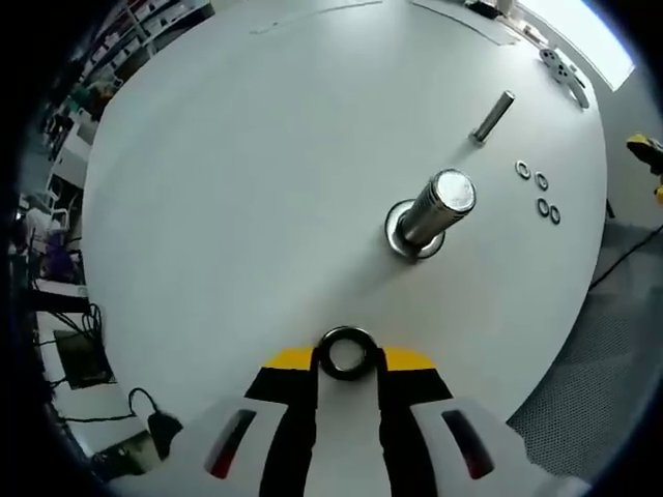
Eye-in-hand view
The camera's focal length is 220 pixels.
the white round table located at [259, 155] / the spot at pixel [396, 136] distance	10.7 centimeters
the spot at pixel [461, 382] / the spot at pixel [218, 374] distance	17.3 centimeters
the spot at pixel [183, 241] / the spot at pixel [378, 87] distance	21.6 centimeters
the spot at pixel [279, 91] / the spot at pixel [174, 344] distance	24.4 centimeters
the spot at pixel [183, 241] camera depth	13.9 centimeters
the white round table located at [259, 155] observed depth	14.9 centimeters
